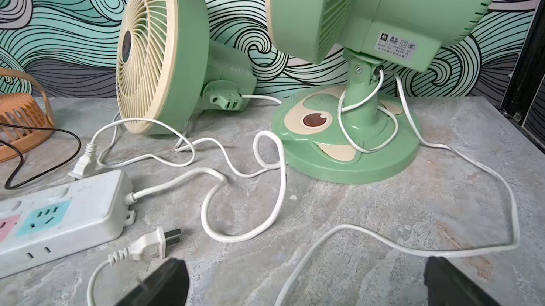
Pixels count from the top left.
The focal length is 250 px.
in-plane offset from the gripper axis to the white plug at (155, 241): left 145mm; down 115mm
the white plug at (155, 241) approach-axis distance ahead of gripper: 109mm
